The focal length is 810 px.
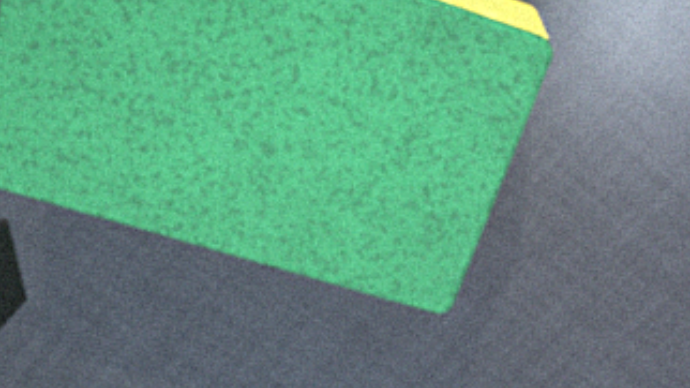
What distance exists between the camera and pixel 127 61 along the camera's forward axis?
17.6 cm

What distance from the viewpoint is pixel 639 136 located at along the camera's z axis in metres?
0.204

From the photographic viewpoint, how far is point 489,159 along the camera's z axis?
0.574 feet

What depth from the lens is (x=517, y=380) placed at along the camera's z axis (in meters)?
0.241

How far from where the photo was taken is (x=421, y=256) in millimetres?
187

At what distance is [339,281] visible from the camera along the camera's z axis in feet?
0.633

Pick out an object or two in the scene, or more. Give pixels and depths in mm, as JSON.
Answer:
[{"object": "sponge", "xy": [251, 82], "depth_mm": 174}]

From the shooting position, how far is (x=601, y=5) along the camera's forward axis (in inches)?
7.53

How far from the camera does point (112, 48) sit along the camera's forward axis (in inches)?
6.90

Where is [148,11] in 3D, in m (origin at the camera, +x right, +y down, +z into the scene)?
(-0.039, -0.037, 0.171)

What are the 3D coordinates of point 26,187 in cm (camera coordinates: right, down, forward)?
(-6.9, -0.2, 19.2)
